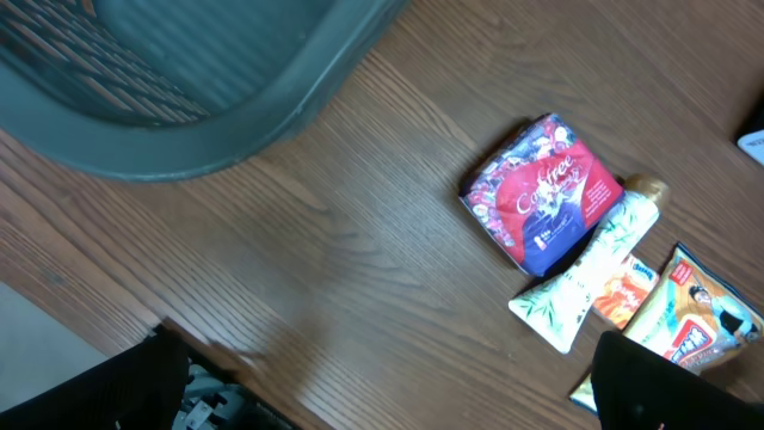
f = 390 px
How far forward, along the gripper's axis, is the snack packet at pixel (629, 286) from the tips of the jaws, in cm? 27.9
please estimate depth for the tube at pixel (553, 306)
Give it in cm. 40.4
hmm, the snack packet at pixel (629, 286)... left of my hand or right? right
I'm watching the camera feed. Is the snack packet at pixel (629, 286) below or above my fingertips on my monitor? above
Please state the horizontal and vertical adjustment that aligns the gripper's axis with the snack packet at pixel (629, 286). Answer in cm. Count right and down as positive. [27.2, 18.5]
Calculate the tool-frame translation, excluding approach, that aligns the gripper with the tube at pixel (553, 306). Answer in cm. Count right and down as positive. [17.7, 19.0]
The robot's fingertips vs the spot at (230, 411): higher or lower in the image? higher
